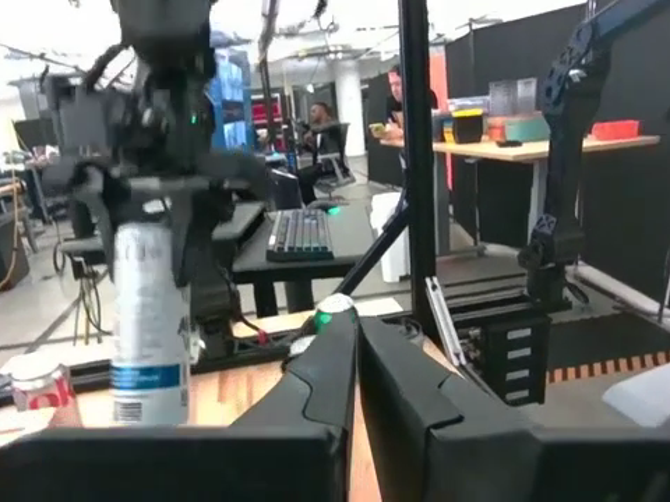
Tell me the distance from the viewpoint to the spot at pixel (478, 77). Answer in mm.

I'd estimate 3600 mm.

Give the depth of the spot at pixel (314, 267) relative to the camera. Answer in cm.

About 106.8 cm from the camera.

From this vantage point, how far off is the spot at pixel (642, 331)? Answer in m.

Around 2.489 m.

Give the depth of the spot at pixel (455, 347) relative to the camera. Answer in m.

Depth: 0.718 m.

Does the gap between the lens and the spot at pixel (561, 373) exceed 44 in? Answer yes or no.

Yes.

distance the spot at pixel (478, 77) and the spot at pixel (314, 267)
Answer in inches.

It's about 122.8 in.

